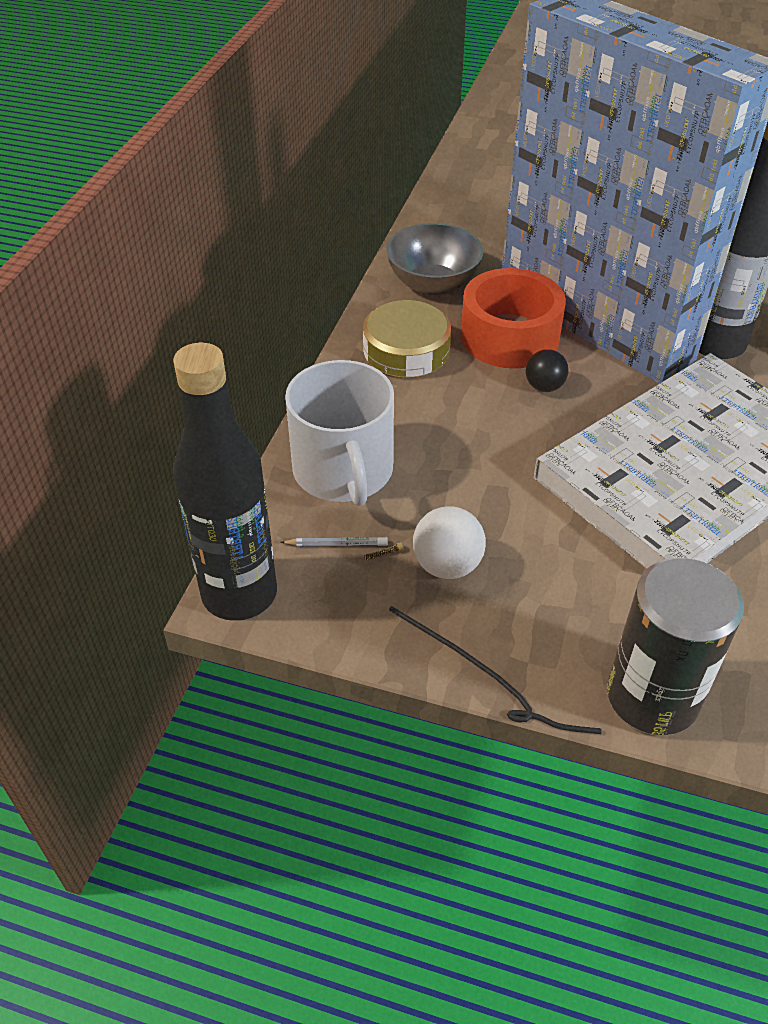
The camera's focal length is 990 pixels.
**Question:** Which has more distance from the camera: the box located at (631, 173) or the spot at pixel (276, 384)?
**Answer:** spot at pixel (276, 384)

**Question:** Please compute the straight-line distance between the bolt located at (385, 551) and the box located at (631, 173). [cm] Digits only.
**Answer:** 38.7

**Question:** So how far away from us is the bolt located at (385, 551) in this picture? [cm] Digits only.
**Answer:** 79.4

**Question:** How much farther from the camera is the spot at pixel (254, 159) than the ball located at (547, 370)? [cm] Digits only.
**Answer:** 40.7

**Question:** Where along the depth axis is the spot at pixel (394, 379), counting from the camera? [cm] Digits only.
**Answer:** 94.7

**Question:** is the spot at pixel (650, 128) nearer to camera compared to the spot at pixel (759, 993)
Write 1 for yes and 0 for no.
**Answer:** 1

**Question:** What's the straight distance from the spot at pixel (276, 384) over to the ball located at (547, 370)? [cm] Digits only.
**Answer:** 76.6

